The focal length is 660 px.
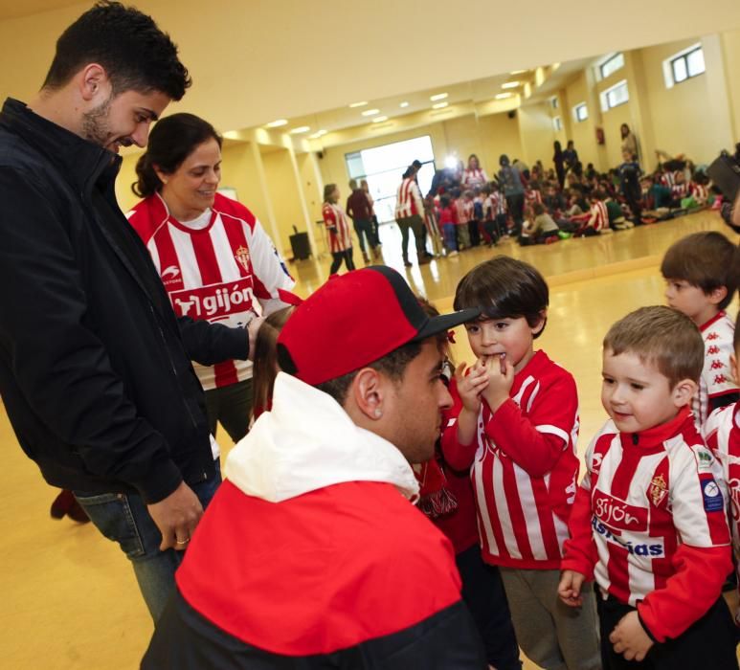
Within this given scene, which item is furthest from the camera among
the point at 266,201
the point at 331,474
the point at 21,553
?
the point at 266,201

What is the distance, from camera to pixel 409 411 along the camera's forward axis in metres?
1.12

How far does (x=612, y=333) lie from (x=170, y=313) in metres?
1.12

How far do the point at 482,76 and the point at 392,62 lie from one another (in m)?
1.21

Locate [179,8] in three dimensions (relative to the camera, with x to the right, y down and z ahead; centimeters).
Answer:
(-238, -409, 830)

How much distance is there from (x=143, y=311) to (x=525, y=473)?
1046mm

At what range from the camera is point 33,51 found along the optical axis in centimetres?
817

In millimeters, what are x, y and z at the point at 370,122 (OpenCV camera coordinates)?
(13, -2846, 8859)

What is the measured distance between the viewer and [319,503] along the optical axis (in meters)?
0.85

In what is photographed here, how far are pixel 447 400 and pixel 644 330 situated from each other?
20.6 inches

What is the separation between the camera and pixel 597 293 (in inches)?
287

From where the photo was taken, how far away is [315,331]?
1.08m

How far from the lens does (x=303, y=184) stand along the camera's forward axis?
32.7 ft

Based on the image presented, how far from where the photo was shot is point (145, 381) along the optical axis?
1.58 meters

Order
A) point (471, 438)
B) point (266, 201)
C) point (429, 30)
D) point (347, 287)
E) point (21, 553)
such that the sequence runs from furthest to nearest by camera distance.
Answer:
point (266, 201) → point (429, 30) → point (21, 553) → point (471, 438) → point (347, 287)

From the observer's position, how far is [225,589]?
0.87 metres

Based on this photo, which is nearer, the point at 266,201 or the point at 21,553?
the point at 21,553

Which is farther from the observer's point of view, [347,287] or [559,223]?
[559,223]

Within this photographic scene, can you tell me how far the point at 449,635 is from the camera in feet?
2.57

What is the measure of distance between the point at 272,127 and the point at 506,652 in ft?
26.4

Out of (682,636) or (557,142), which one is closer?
(682,636)

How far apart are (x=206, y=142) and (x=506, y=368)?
140cm

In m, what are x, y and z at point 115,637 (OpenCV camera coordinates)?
(-1.08, 1.28, 2.81)
